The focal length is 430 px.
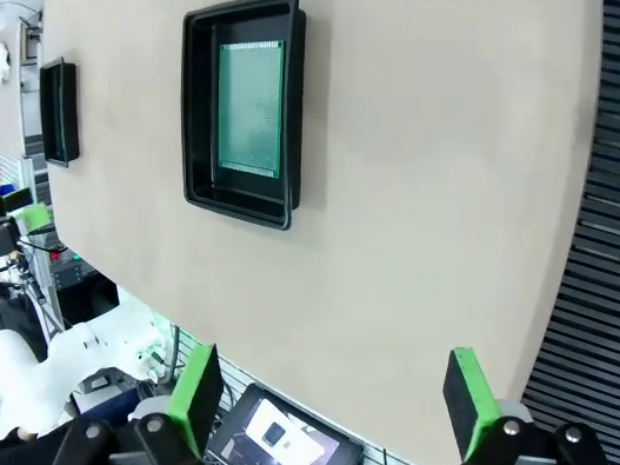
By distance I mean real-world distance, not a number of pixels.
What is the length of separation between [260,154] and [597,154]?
276 millimetres

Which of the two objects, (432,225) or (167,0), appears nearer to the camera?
(432,225)

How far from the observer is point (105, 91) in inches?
21.33

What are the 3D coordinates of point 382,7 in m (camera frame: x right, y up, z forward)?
(0.051, 0.160, 0.267)

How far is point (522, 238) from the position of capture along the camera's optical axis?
9.85 inches

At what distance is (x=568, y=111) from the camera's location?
8.32 inches

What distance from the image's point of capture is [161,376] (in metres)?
0.866

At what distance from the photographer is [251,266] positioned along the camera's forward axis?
427mm

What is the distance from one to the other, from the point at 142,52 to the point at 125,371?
0.707 meters

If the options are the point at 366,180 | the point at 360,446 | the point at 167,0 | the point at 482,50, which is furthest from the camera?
the point at 360,446

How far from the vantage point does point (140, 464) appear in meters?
0.086

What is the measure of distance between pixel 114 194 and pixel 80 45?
0.859 feet

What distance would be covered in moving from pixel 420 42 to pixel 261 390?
627mm

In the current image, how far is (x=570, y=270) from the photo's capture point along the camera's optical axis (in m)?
0.219

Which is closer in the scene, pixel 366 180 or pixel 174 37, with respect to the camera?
pixel 366 180

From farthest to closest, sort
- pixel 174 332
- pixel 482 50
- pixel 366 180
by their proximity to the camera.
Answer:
pixel 174 332
pixel 366 180
pixel 482 50

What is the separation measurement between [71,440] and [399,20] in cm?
29.4

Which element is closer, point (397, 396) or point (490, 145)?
point (490, 145)

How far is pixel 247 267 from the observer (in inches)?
16.96

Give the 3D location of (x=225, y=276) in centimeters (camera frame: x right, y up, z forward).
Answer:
(-9.4, -4.8, 45.8)

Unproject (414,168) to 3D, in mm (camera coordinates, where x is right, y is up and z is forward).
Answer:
(73, 45, 288)

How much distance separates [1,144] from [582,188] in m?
2.211

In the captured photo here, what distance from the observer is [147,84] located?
0.468 m
